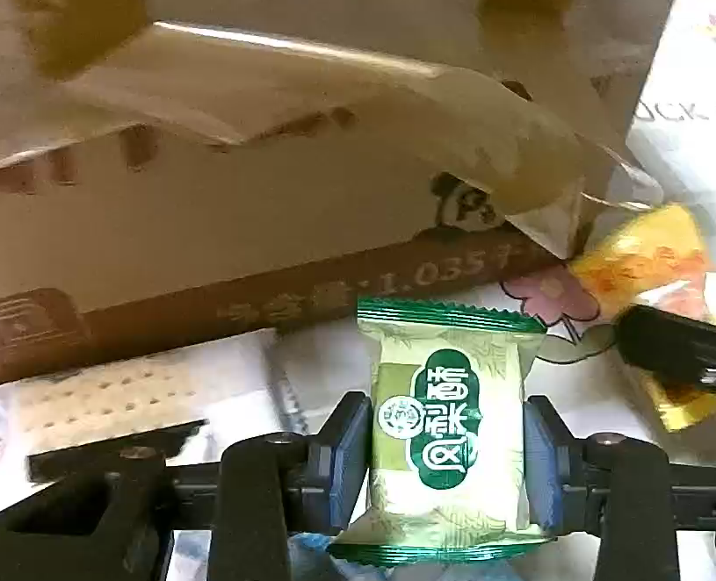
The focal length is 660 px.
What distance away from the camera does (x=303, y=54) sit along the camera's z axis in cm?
15.1

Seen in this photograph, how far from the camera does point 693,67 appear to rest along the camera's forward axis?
15.37 inches

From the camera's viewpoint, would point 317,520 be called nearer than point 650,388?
Yes

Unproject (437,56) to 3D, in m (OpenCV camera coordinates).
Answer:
(0.020, -0.063, 0.168)

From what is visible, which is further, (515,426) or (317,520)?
(515,426)

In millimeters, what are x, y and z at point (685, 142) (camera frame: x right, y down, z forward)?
(183, -83, 329)

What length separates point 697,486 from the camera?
0.285 feet

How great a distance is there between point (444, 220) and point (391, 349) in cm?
8.6

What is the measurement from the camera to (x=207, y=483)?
101 mm

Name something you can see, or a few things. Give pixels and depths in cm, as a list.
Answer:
- green-wrapped snack [446,432]: 13.8 cm
- cracker pack [141,398]: 19.6 cm

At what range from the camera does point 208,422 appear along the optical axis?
0.632 ft

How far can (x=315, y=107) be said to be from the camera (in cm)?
16.7

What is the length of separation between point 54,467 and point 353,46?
0.150 metres

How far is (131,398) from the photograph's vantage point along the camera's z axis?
19.6cm

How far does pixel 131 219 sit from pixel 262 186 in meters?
0.039

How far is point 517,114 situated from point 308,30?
0.063m

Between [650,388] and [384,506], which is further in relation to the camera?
[650,388]

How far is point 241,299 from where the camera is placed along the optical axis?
220 millimetres
